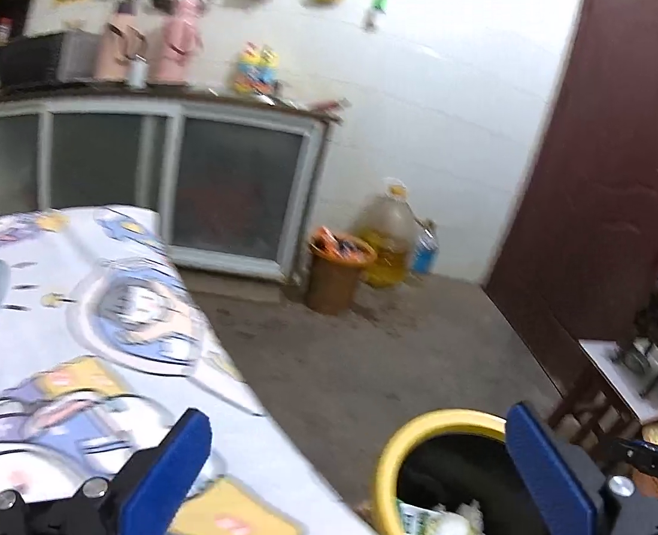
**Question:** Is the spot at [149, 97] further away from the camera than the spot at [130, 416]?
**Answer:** Yes.

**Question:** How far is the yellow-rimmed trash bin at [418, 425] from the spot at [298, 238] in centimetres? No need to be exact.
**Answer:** Approx. 100 cm.

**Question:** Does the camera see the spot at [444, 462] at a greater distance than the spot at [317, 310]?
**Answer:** No.

